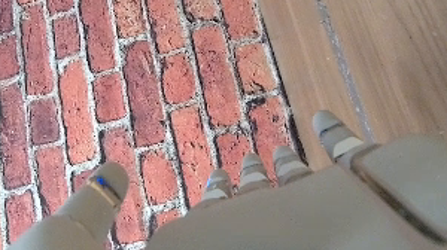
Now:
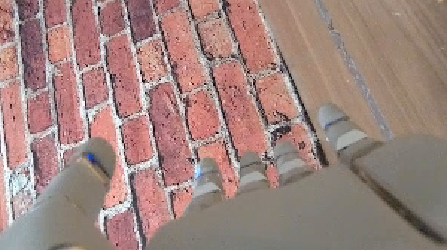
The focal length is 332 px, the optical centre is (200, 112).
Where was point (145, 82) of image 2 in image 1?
[120, 37]
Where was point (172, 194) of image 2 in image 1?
[141, 155]
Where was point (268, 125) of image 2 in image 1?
[244, 95]
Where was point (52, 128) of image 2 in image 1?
[19, 76]
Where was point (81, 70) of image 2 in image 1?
[51, 16]
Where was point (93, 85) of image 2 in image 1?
[64, 34]
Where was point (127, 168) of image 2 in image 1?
[97, 126]
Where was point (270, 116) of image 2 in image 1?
[246, 86]
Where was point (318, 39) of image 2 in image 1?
[303, 10]
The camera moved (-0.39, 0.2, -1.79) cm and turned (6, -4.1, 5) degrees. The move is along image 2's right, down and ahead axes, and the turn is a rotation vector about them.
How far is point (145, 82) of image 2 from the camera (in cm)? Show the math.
Match in image 1: (120, 37)
Lens distortion: small, but non-square pixels can throw off triangulation
Depth by eye: about 68.8 cm
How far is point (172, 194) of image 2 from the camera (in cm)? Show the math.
Match in image 1: (141, 155)
Lens distortion: small, but non-square pixels can throw off triangulation
Depth by eye: about 61.0 cm
